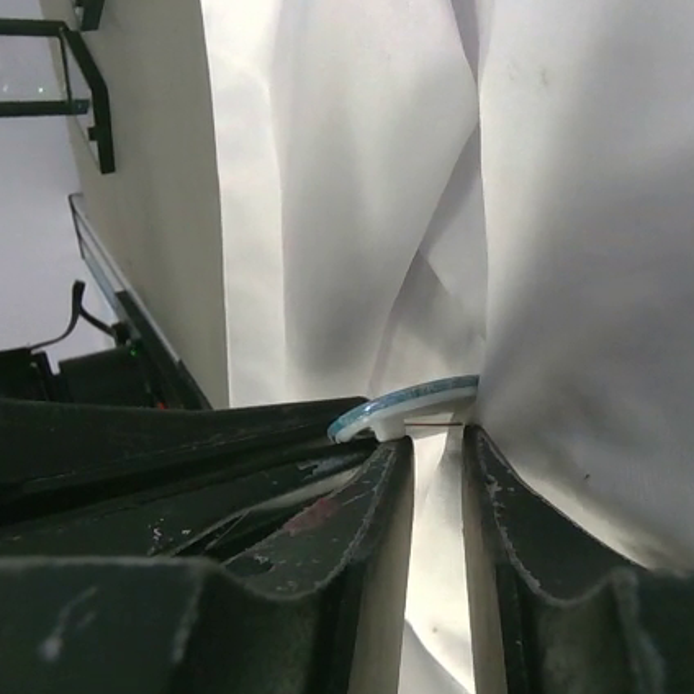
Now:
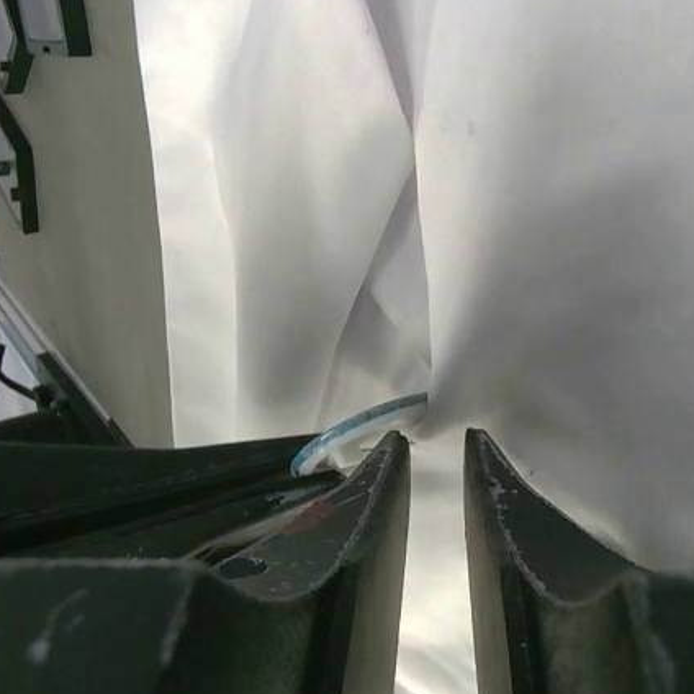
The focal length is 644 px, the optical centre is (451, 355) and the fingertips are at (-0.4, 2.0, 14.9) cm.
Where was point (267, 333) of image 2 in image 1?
[314, 298]
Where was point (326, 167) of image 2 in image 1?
[378, 119]
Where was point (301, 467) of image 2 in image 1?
[339, 434]
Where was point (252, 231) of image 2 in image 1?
[300, 189]
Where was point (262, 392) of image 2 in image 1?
[309, 357]
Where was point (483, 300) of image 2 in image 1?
[549, 279]
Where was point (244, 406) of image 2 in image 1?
[292, 370]
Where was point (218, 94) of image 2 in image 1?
[275, 31]
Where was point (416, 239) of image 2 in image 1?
[478, 201]
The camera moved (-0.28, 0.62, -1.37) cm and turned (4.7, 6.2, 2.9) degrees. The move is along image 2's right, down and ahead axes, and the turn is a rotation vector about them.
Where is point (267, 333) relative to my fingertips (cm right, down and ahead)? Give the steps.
In image 1: (314, 298)
Lens distortion: small
Without the rotation = (314, 298) rotated by (-4.7, -6.2, -2.9) degrees = (238, 359)
Shift in x = 238 - 267 = -29 px
Pixels from centre = 238 - 451 = -213 px
Depth = (focal length × move right - pixels from centre × move ahead) / shift = (644 × (-0.28) - (-213) × (-1.37)) / (-29) = (-180.32 - 291.81) / (-29) = -472.13 / (-29) = 16.3 cm
Right of the camera = (x - centre x) × depth / focal length = (267 - 451) × 16.3 / 644 = -4.7 cm
Down from the camera = (y - centre y) × depth / focal length = (333 - 355) × 16.3 / 644 = -0.6 cm
Offset = (right, down, depth) - fingertips = (-4.7, -0.6, 16.3) - (-0.4, 2.0, 14.9) = (-4.3, -2.6, 1.4) cm
Would closing now pinch that exact spot? no
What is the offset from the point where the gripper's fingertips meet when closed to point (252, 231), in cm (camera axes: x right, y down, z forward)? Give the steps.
In image 1: (300, 189)
Lens distortion: small
Without the rotation = (300, 189) rotated by (-4.7, -6.2, -2.9) degrees = (220, 250)
Shift in x = 220 - 252 = -32 px
Pixels from centre = 220 - 451 = -231 px
Depth = (focal length × move right - pixels from centre × move ahead) / shift = (644 × (-0.28) - (-231) × (-1.37)) / (-32) = (-180.32 - 316.47) / (-32) = -496.79 / (-32) = 15.5 cm
Right of the camera = (x - centre x) × depth / focal length = (252 - 451) × 15.5 / 644 = -4.8 cm
Down from the camera = (y - centre y) × depth / focal length = (231 - 355) × 15.5 / 644 = -3.0 cm
Offset = (right, down, depth) - fingertips = (-4.8, -3.0, 15.5) - (-0.4, 2.0, 14.9) = (-4.4, -5.0, 0.6) cm
Would closing now pinch that exact spot? no
